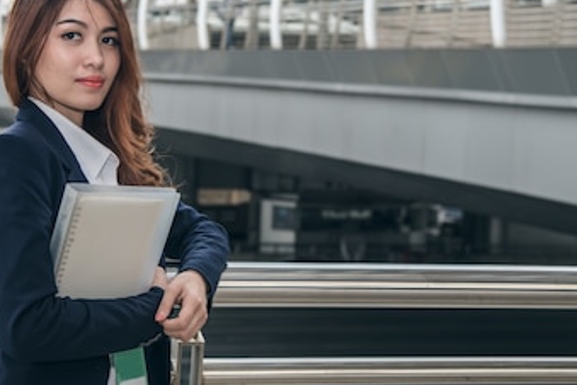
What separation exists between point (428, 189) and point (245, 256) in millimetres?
18433

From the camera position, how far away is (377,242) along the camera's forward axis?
1575 inches

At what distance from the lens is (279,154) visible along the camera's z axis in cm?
2086

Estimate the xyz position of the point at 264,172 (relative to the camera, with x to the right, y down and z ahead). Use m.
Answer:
(-0.85, -0.70, 41.22)

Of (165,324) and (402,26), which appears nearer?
(165,324)

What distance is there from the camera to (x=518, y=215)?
746 inches

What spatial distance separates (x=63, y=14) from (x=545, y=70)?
991 cm

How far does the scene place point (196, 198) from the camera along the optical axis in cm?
3980

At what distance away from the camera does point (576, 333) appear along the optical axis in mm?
23354

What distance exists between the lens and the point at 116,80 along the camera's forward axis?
2349 millimetres

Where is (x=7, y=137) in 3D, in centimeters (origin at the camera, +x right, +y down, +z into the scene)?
(-50, -10, 203)

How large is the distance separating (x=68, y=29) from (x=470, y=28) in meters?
12.1

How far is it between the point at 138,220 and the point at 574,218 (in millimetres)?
14110

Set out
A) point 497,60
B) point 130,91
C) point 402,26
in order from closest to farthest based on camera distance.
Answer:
point 130,91 → point 497,60 → point 402,26

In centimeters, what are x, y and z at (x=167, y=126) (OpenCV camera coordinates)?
(-227, -123, 2162)

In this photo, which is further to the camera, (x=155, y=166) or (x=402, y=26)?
(x=402, y=26)

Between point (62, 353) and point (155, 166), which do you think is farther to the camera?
point (155, 166)

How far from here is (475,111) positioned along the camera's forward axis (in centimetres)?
1291

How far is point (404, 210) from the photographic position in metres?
42.7

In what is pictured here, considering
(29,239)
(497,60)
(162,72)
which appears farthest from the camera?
(162,72)

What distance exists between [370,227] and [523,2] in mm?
27766

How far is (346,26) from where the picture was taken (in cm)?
1652

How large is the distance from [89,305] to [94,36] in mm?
541
